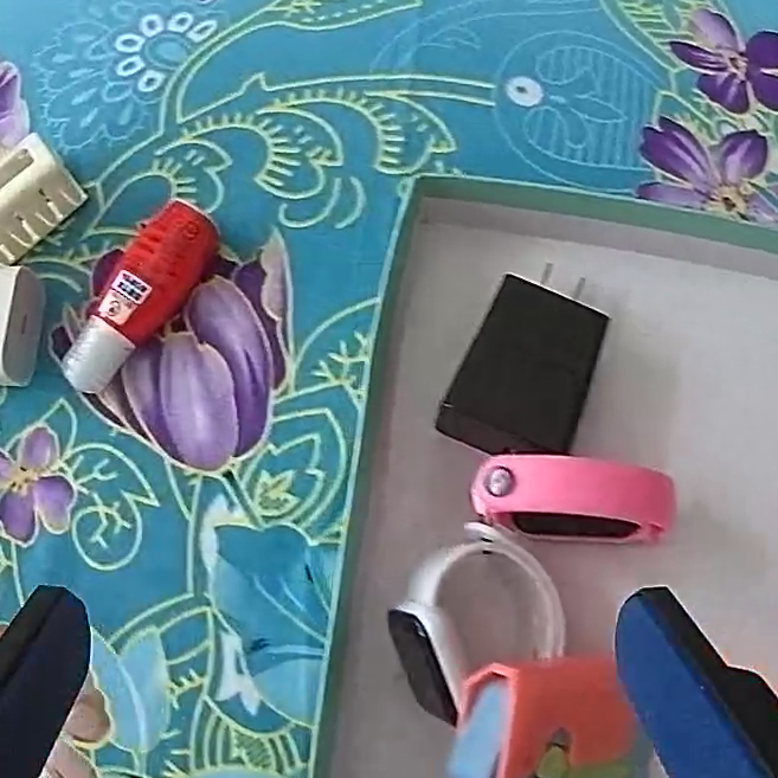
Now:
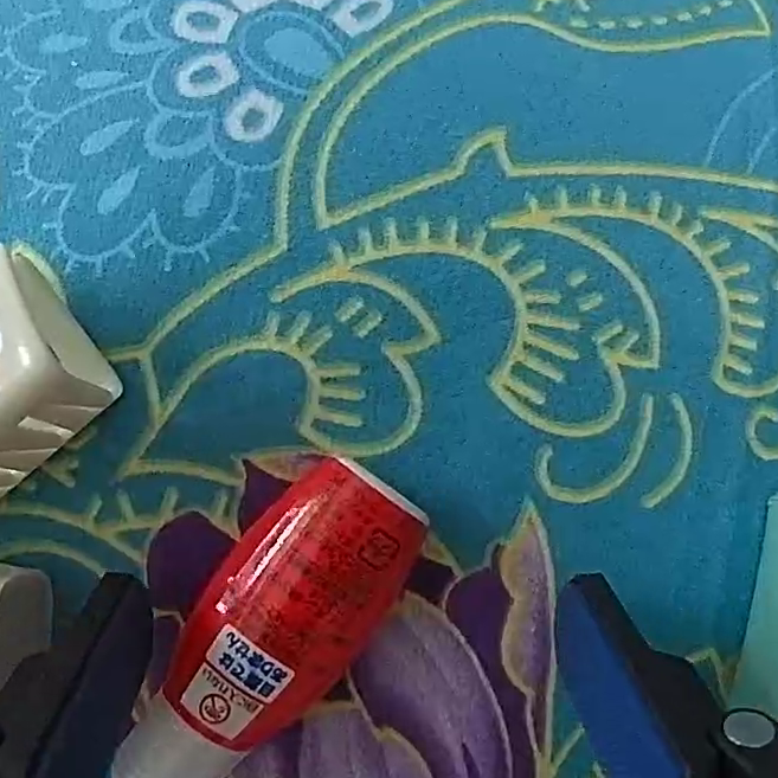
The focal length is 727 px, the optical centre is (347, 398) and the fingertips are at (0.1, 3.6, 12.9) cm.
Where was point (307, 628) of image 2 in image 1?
[157, 266]
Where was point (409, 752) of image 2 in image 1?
[216, 357]
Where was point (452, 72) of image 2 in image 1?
[242, 51]
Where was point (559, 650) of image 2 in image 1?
[293, 296]
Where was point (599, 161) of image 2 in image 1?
[311, 79]
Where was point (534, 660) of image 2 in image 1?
[280, 302]
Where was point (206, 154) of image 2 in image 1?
[128, 99]
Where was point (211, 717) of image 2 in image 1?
[111, 312]
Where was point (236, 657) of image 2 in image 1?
[124, 283]
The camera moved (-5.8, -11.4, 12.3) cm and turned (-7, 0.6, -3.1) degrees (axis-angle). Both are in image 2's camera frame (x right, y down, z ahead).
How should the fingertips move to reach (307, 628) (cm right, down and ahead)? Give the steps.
Match in image 1: (157, 266)
Lens distortion: small
With the camera's turn undone = (157, 266) rotated by (7, -0.6, 3.1) degrees = (153, 160)
Shift in y = 160 - 628 = -468 px
Pixels from centre = 160 - 398 = -238 px
Depth = (focal length * move down - pixels from centre * move ahead) / shift = (727 * (-11.4) - (-238) * 12.3) / (-468) = (-8287.8 - (-2927.4)) / (-468) = -5360.4 / (-468) = 11.5 cm
Right of the camera: about -0.7 cm
Down from the camera: about 3.8 cm
From the fingertips = (right, down, depth) - fingertips = (-0.7, 3.8, 11.5) - (0.1, 3.6, 12.9) = (-0.8, 0.2, -1.4) cm
Between the fingers? yes
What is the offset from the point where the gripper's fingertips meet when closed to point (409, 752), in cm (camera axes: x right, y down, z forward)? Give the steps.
Match in image 1: (216, 357)
Lens distortion: large, but it has little effect on this depth
With the camera's turn undone = (216, 357) rotated by (7, -0.6, 3.1) degrees = (211, 259)
Shift in y = 259 - 752 = -493 px
Pixels from centre = 259 - 398 = -139 px
Depth = (focal length * move down - pixels from centre * move ahead) / shift = (727 * (-11.4) - (-139) * 12.3) / (-493) = (-8287.8 - (-1709.7)) / (-493) = -6578.1 / (-493) = 13.3 cm
Right of the camera: about 1.2 cm
Down from the camera: about 7.1 cm
From the fingertips = (right, down, depth) - fingertips = (1.2, 7.1, 13.3) - (0.1, 3.6, 12.9) = (1.1, 3.5, 0.4) cm
Between the fingers? no
